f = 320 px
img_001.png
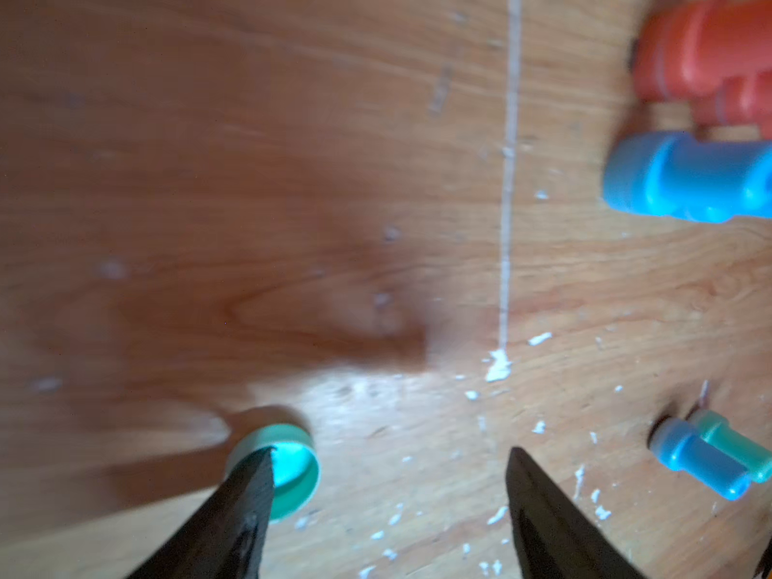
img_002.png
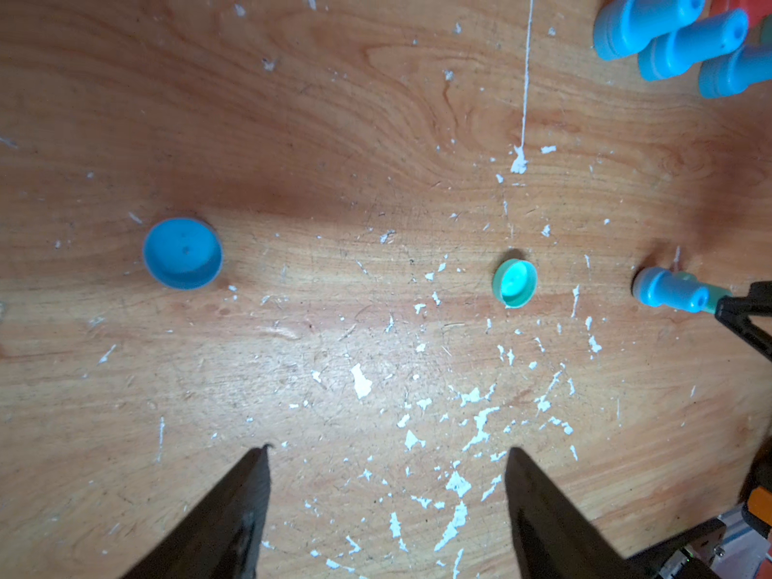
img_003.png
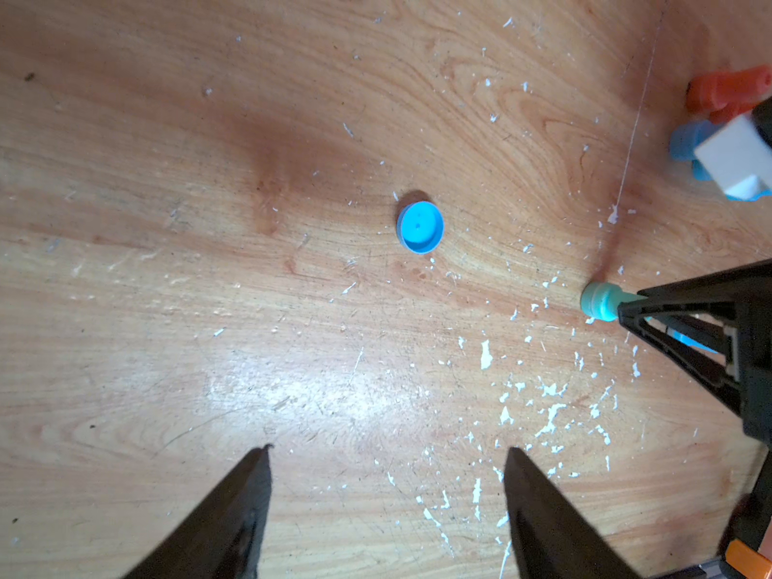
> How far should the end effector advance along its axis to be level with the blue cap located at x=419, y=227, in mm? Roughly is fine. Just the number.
114
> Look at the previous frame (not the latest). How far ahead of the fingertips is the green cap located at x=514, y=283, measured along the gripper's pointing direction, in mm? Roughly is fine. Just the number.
110
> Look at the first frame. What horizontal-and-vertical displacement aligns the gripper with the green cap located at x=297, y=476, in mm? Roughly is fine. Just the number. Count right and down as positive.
[-27, 8]
